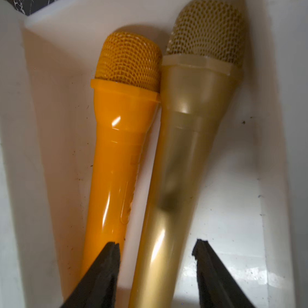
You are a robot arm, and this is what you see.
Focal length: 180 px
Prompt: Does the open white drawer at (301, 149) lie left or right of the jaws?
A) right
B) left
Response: A

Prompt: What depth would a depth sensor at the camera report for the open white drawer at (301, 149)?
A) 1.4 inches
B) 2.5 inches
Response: B

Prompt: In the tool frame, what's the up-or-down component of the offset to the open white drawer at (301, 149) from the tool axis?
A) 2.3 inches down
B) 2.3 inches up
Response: B

